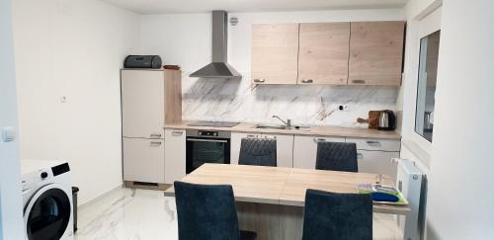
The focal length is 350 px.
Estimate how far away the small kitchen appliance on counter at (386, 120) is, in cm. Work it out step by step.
Edge pixels: (386, 109), (386, 130)
Real size ≈ 25.4 cm
Apparent size = 130 − 109 = 21 px
Distance from the camera = focal length × real size ÷ apparent size = 350 × 25.4 ÷ 21 = 423.3 cm
